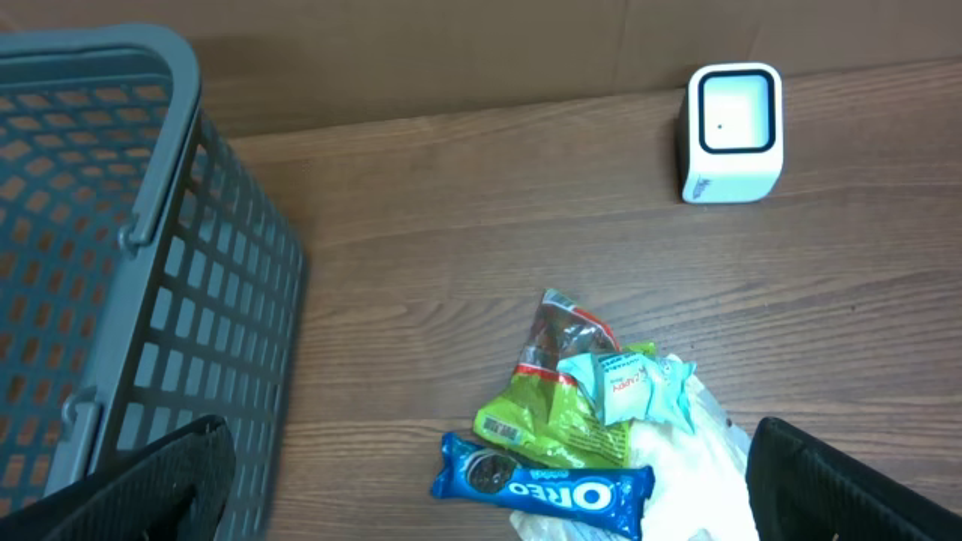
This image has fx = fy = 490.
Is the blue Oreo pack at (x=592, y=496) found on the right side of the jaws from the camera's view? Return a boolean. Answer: true
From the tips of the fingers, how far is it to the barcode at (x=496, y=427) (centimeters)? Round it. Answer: Estimated at 38 centimeters.
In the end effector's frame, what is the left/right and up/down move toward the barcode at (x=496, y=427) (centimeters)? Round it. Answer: To line the gripper up with the barcode at (x=496, y=427) in its own frame, it should move 1 centimeter to the right and 26 centimeters down.
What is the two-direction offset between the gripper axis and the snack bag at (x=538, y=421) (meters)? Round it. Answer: Move the gripper 0.05 meters to the right and 0.24 meters down.
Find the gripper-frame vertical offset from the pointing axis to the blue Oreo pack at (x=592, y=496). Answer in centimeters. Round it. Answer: Move 26 centimeters down.
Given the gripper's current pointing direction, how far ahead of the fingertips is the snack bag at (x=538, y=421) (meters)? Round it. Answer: About 0.27 meters.
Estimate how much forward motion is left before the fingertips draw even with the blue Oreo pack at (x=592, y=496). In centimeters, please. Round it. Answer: Roughly 20 centimeters.
